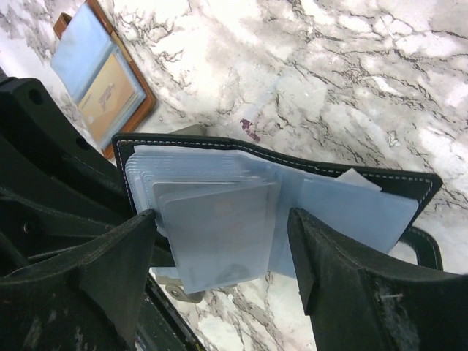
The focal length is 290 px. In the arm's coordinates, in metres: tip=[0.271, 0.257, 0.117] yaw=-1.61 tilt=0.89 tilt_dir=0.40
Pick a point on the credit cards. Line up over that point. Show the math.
Credit cards: at (219, 252)
Going straight down, the gripper lands at: (225, 215)
Offset right in the image ≈ -0.009 m
Offset up in the image ≈ -0.024 m
Image right, in the arm's axes = (cos(yaw), sin(yaw)) = (cos(-1.61), sin(-1.61)) = (-0.039, -0.999)
Image up, in the arm's axes = (-sin(yaw), cos(yaw)) = (0.999, -0.039)
Move = offset right · image right + offset up · image up = -0.009 · (-0.039, -0.999) + (-0.024) · (0.999, -0.039) = (-0.024, 0.010) m
Goal = tip + move = (0.271, 0.257) + (-0.024, 0.010) = (0.247, 0.267) m
Distance to move = √((-0.024)² + 0.010²) = 0.026 m
Lined up before the move (within 0.02 m)? 0.026 ≥ 0.02, so no
